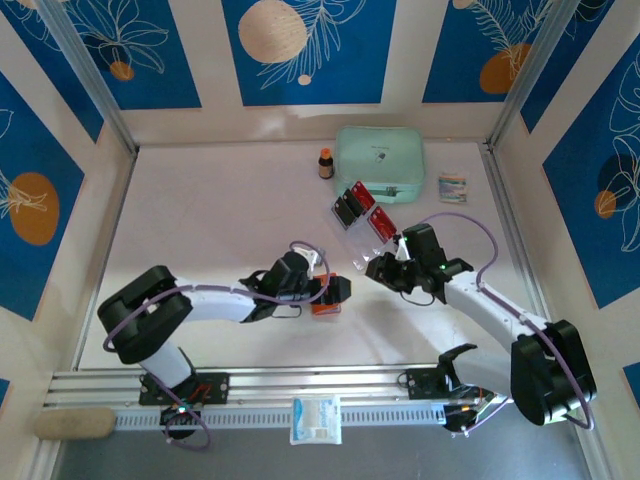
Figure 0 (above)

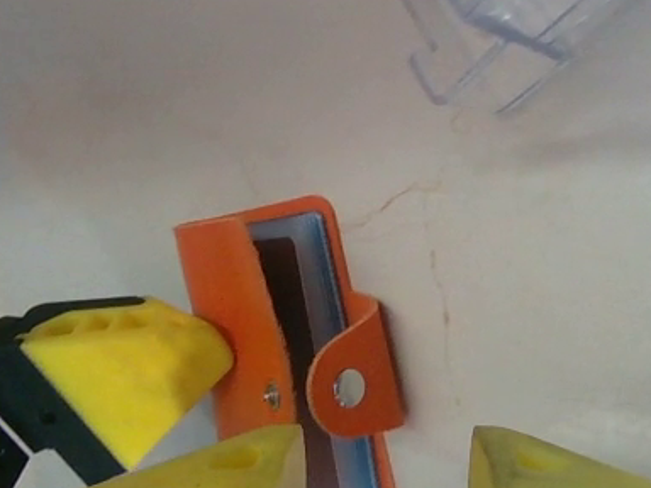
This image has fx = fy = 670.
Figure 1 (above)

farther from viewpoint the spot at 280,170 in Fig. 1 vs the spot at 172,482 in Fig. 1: the spot at 280,170 in Fig. 1
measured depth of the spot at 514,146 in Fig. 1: 150 millimetres
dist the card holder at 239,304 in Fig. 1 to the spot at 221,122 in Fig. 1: 61 millimetres
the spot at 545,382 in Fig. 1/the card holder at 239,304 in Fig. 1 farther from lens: the card holder at 239,304 in Fig. 1
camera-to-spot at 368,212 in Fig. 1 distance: 187 millimetres
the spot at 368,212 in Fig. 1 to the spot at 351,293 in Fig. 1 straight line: 26 millimetres
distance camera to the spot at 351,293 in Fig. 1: 196 millimetres
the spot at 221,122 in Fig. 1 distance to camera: 227 millimetres
